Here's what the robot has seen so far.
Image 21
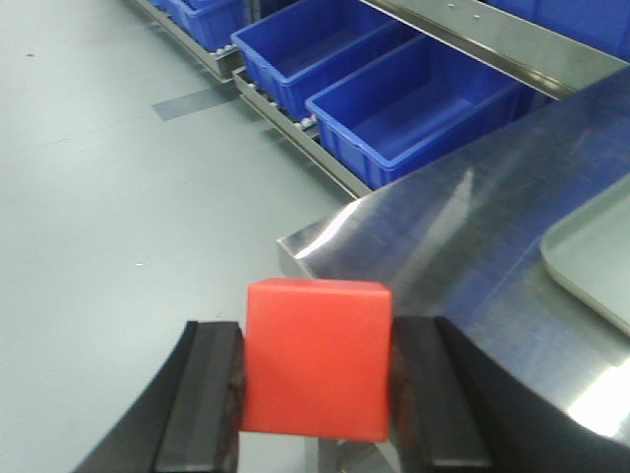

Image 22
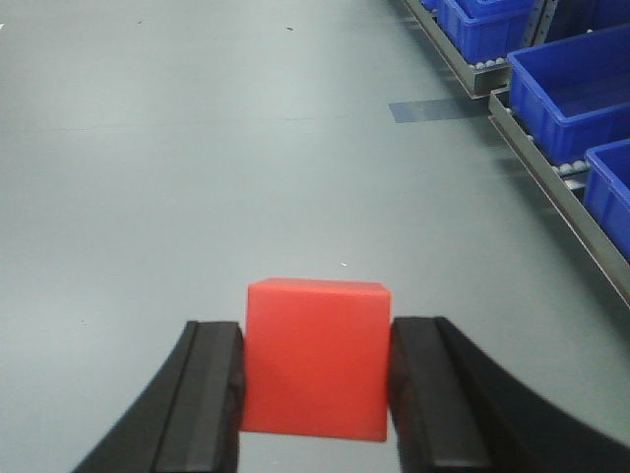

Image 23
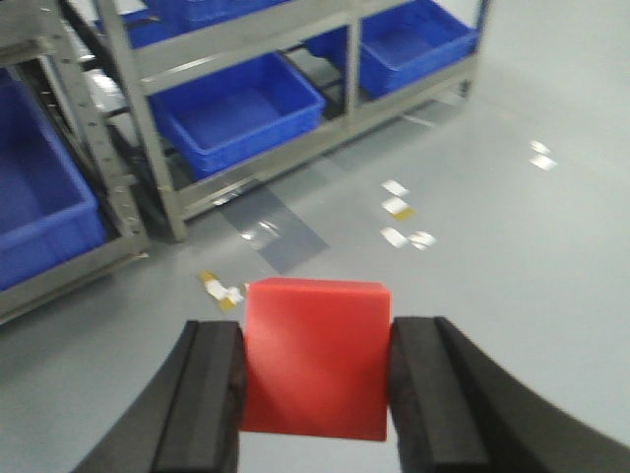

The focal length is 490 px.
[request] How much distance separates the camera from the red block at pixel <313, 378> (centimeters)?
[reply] 11.2
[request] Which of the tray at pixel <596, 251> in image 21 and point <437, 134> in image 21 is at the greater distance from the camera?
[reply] point <437, 134> in image 21
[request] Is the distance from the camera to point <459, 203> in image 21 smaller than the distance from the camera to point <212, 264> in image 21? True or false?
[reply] True.
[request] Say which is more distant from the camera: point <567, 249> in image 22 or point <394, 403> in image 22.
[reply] point <567, 249> in image 22
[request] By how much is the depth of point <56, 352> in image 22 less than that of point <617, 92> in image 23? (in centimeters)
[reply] 73.5
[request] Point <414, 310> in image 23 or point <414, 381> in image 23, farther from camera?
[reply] point <414, 310> in image 23
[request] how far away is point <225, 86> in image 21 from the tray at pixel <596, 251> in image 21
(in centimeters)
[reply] 171.1
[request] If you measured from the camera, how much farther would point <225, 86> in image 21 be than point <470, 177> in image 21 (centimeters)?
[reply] 146.4
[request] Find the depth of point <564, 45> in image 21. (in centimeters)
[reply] 60.3
